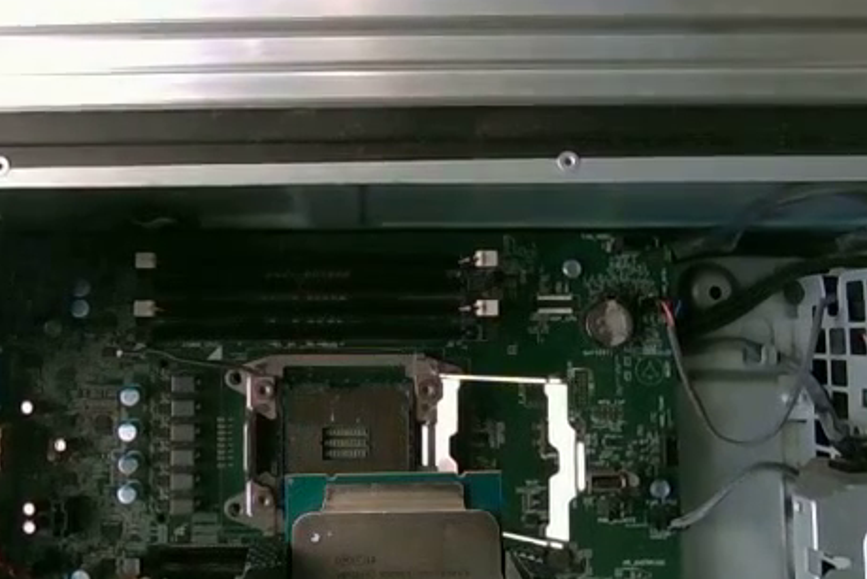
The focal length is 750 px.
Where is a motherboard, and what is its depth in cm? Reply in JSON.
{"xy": [161, 372], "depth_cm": 32.5}
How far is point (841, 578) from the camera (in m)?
0.236
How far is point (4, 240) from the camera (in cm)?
33.2
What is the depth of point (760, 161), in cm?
17.6
